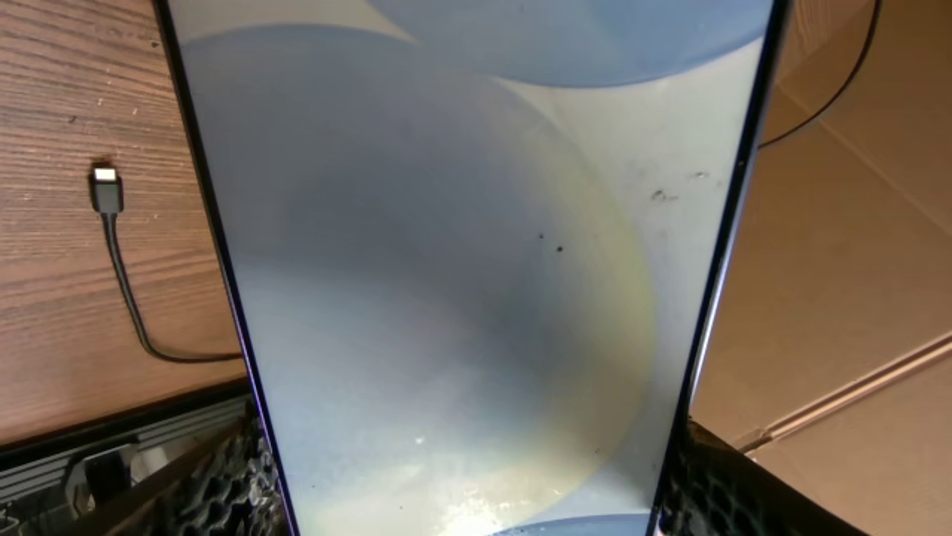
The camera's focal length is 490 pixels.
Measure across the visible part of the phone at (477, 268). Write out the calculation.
True size: about 7.6 cm
Edges: (222, 268), (725, 268)
Apparent size = 725 - 222 = 503 px
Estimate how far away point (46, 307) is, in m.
0.264
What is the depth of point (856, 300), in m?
0.741
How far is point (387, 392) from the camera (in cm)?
8.3
